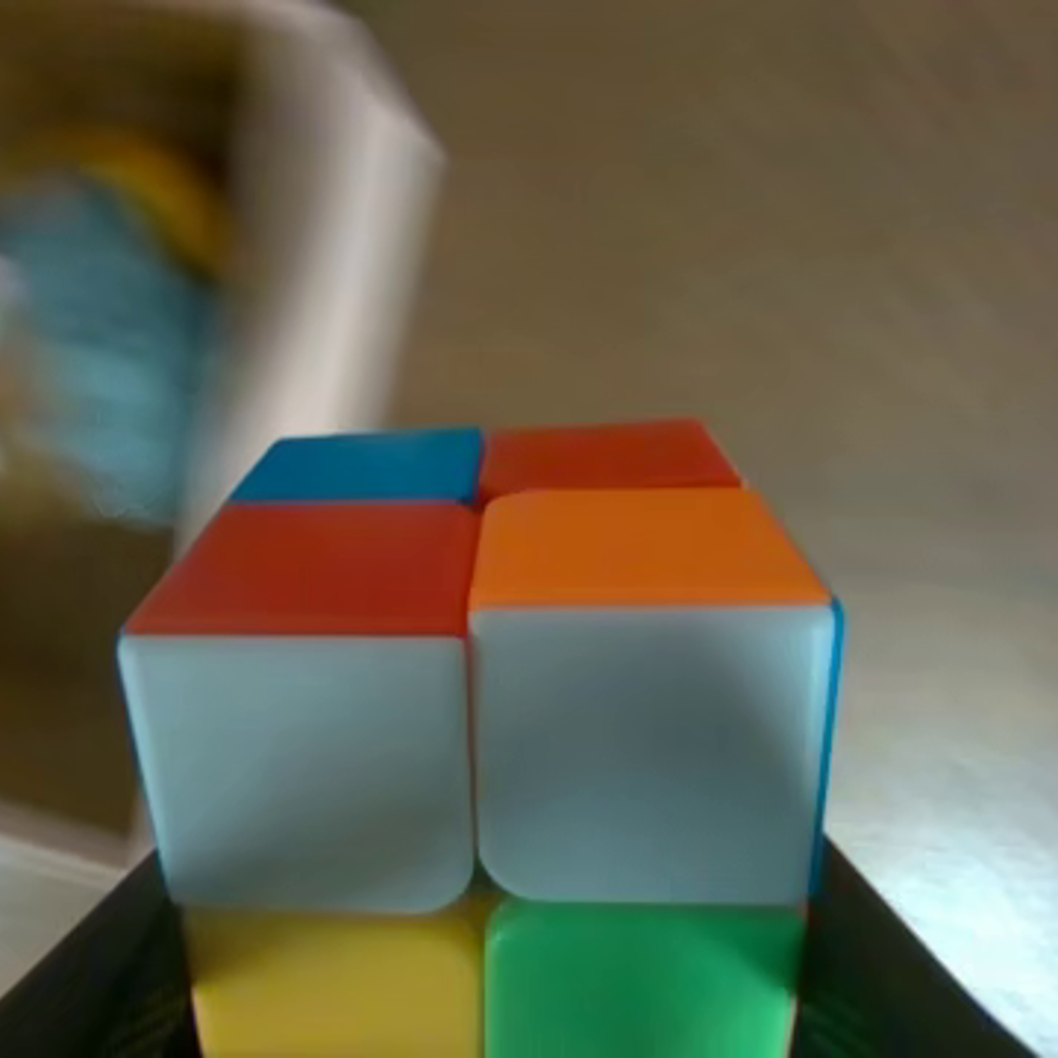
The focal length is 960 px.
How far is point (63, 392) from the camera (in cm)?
23.1
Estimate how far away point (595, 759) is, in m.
0.067
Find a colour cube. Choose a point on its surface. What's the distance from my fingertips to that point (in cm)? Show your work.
Where the fingertips would meet: at (445, 875), depth ≈ 9.5 cm
Colour cube: at (477, 648), depth ≈ 6.6 cm
Forward = object depth − fingertip depth = 6.6 − 9.5 = -2.9 cm
Right of the fingertips ≈ 0.2 cm
Down from the fingertips ≈ -2.6 cm
Straight-line distance = √(forward² + right² + down²) = √((-2.9)² + 0.2² + (-2.6)²) = 3.9 cm
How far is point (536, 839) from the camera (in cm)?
7.0
